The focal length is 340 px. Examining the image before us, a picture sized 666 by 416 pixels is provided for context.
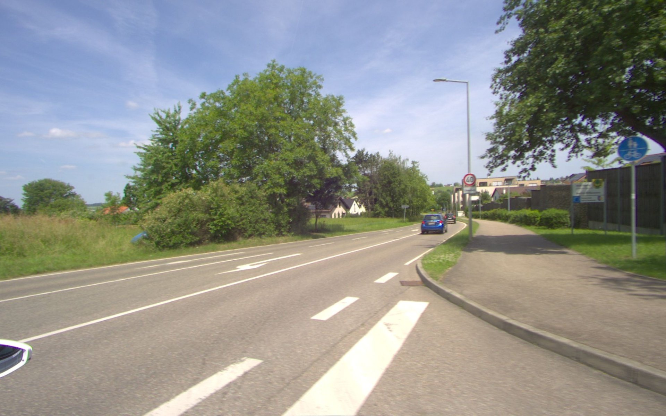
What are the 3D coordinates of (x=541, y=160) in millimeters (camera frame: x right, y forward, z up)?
(6602, 10791, 1643)

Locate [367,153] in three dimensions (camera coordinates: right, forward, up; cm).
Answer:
(661, 6691, 1145)

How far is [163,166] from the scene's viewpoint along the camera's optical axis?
78.4ft

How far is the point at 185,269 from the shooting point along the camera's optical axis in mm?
9752

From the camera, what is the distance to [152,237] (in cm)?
1401

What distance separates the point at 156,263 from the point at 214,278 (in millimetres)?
4087

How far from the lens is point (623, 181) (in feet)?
61.1

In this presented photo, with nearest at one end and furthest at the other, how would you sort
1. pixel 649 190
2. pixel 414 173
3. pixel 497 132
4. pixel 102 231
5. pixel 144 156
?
pixel 497 132 → pixel 102 231 → pixel 649 190 → pixel 144 156 → pixel 414 173

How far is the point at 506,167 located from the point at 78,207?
4621 cm

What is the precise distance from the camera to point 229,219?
17.3 metres

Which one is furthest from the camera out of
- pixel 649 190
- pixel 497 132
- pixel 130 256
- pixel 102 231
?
pixel 649 190

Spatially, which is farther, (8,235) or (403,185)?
(403,185)

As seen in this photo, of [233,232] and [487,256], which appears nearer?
[487,256]

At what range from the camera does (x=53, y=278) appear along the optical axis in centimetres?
870

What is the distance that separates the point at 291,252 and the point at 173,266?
4895mm

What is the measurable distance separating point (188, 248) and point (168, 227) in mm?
1174

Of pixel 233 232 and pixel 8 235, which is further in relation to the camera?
pixel 233 232

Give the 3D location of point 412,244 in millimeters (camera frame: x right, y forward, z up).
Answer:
(4151, 17811, -1516)

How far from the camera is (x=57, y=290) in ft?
23.0

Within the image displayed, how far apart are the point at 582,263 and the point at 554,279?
2245 mm

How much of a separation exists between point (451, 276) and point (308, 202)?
20128 millimetres

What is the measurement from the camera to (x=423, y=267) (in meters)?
8.91

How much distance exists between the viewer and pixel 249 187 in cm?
1956
